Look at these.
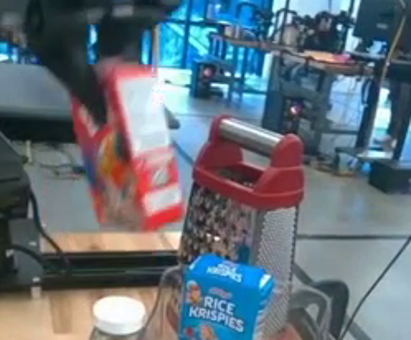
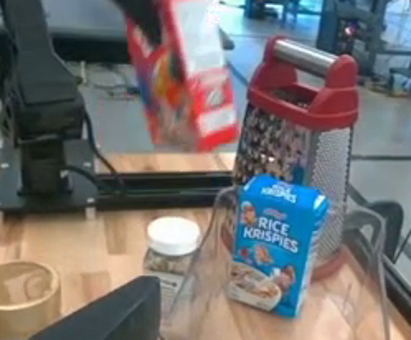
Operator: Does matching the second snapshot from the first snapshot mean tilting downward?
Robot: Yes.
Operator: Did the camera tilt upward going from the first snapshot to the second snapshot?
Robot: No.
